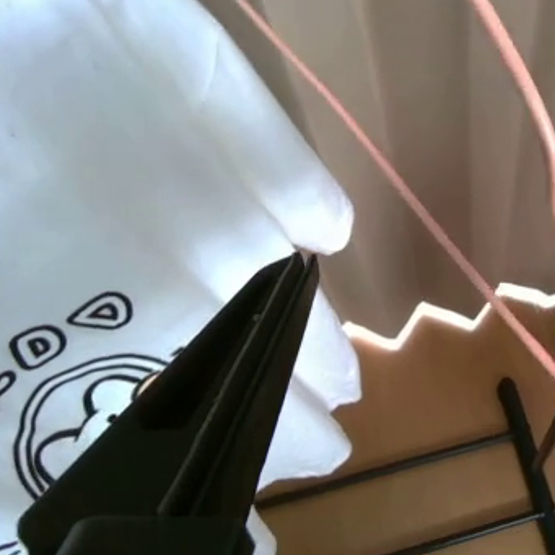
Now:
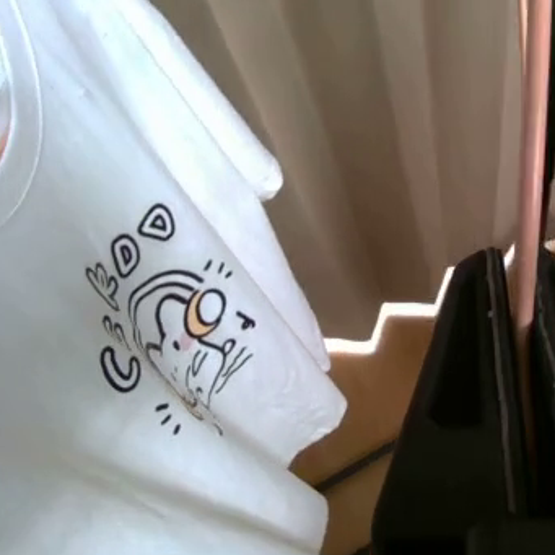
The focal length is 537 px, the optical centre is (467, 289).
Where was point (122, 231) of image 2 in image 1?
[39, 324]
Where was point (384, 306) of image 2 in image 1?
[421, 306]
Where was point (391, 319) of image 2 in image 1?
[425, 320]
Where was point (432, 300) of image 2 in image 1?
[474, 313]
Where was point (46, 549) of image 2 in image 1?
out of view
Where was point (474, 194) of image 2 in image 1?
[548, 221]
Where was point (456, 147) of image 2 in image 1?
[541, 170]
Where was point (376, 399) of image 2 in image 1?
[387, 407]
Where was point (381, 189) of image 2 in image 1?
[444, 199]
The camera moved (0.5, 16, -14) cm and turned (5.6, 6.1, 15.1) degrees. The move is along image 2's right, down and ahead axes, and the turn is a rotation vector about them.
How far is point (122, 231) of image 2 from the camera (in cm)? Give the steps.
Match in image 1: (39, 324)
Lens distortion: small
With the camera's turn undone = (39, 324) rotated by (-5.6, -6.1, -15.1) degrees = (-39, 516)
Disparity in y = 516 − 231 = 285 px
Pixels from centre = 516 − 289 = 227 px
Depth = (focal length × move down − pixels from centre × move ahead) / disparity = (537 × 16 − 227 × (-14)) / 285 = (8592 − (-3178)) / 285 = 11770 / 285 = 41.3 cm
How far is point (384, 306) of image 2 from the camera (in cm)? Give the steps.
Match in image 1: (421, 306)
Lens distortion: small
With the camera's turn undone = (421, 306) rotated by (-5.6, -6.1, -15.1) degrees = (376, 378)
Disparity in y = 378 − 306 = 72 px
Pixels from centre = 378 − 289 = 89 px
Depth = (focal length × move down − pixels from centre × move ahead) / disparity = (537 × 16 − 89 × (-14)) / 72 = (8592 − (-1246)) / 72 = 9838 / 72 = 136.6 cm
